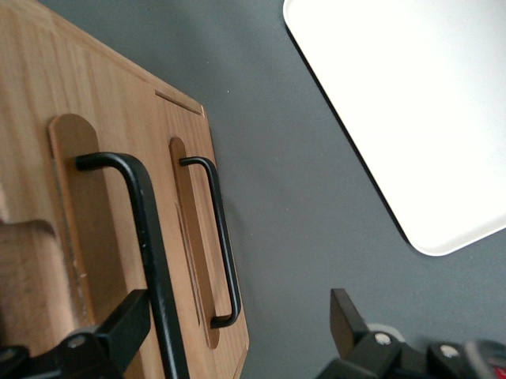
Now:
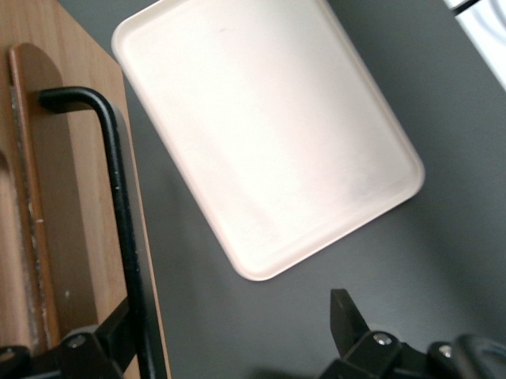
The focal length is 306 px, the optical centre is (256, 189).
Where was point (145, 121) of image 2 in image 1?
[318, 93]
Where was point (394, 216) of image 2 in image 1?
out of view
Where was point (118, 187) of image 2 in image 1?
moved
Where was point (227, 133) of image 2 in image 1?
[405, 104]
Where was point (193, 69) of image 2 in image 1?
[370, 36]
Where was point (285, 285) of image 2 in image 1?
[459, 262]
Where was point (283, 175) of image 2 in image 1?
[466, 150]
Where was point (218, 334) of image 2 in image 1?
[385, 305]
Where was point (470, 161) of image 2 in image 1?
out of view
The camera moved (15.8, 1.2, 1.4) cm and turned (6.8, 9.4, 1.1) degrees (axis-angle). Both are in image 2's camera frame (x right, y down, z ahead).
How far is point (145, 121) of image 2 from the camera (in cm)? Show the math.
In image 1: (318, 93)
Lens distortion: small
With the camera's turn undone = (318, 93) rotated by (-6.8, -9.4, -1.1) degrees = (264, 132)
Disparity in x = 264 − 145 = 119 px
Pixels from centre = 264 − 256 = 8 px
Depth = (focal length × move right − pixels from centre × move ahead) ÷ disparity = (306 × 15.8 − 8 × 1.4) ÷ 119 = (4834.8 − 11.2) ÷ 119 = 4823.6 ÷ 119 = 40.5 cm
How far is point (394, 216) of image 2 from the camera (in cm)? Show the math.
In image 1: out of view, so can't triangulate
Estimated depth ≈ 39.8 cm
